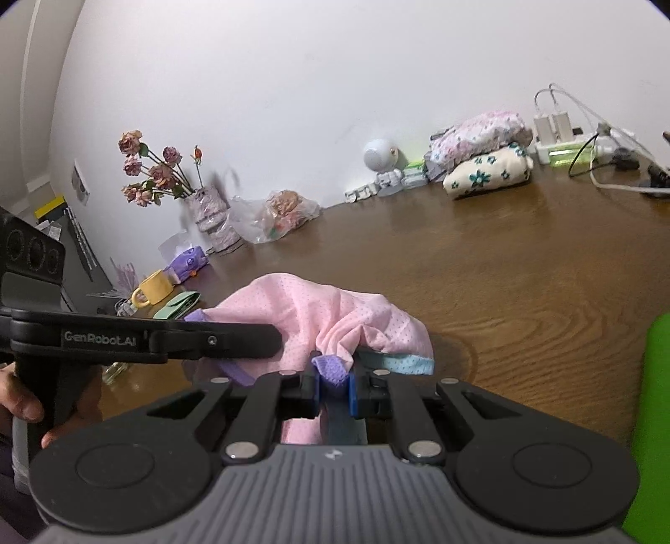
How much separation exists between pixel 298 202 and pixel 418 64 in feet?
1.57

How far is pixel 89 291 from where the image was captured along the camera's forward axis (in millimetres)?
2532

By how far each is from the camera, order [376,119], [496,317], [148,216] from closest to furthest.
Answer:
[496,317]
[376,119]
[148,216]

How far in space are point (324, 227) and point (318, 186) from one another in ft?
0.79

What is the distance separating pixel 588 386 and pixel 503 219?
0.872 feet

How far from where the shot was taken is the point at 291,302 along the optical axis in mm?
189

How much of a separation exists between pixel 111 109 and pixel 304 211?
1.38m

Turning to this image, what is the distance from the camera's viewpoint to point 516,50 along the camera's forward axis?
0.42 m

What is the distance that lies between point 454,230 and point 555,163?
26.6cm

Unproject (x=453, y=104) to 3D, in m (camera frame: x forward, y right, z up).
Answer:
(0.567, 0.257, 0.391)

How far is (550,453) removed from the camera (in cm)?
4.3

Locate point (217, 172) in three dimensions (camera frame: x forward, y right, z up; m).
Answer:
(1.032, -0.428, 0.406)

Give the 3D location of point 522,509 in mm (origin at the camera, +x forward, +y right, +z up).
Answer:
(32, 29, -35)

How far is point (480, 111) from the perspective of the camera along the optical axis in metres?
0.55

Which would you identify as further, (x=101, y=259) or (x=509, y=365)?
(x=101, y=259)

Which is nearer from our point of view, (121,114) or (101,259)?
(121,114)

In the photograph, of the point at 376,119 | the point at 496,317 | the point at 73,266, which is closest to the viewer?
the point at 496,317

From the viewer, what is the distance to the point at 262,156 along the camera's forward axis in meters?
0.90

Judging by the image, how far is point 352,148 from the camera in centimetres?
75.1

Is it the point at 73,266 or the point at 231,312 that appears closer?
the point at 231,312

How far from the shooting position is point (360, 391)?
10.0 centimetres

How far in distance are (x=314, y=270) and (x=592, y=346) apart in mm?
386

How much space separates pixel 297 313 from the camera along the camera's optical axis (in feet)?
0.60
